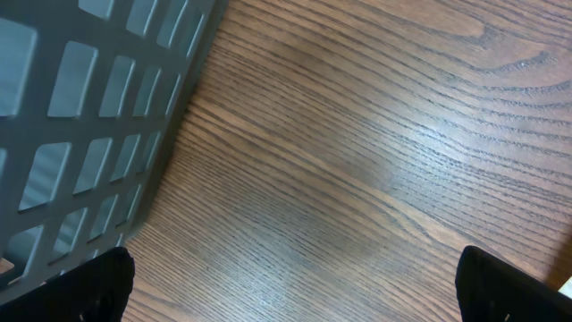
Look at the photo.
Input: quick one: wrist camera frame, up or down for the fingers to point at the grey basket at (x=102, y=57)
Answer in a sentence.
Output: For pointing at the grey basket at (x=102, y=57), the required shift in the wrist image is up.
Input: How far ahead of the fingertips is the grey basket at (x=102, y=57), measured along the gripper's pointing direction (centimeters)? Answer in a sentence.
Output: The forward offset of the grey basket at (x=102, y=57) from the gripper's fingertips along the tool axis is 5.9 centimeters.
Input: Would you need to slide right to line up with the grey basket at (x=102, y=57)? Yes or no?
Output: No
